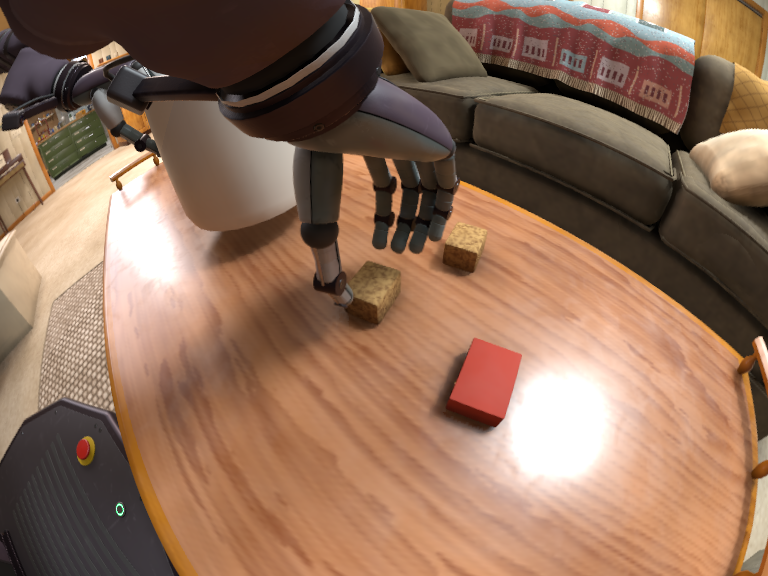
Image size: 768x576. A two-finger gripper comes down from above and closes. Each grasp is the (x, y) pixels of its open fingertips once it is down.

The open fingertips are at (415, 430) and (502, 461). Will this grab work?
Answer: No

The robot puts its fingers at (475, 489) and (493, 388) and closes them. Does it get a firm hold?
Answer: No

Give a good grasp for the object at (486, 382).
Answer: [[444, 370], [521, 398]]

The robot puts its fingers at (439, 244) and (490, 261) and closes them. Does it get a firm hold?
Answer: Yes

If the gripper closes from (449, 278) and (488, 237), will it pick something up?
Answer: Yes

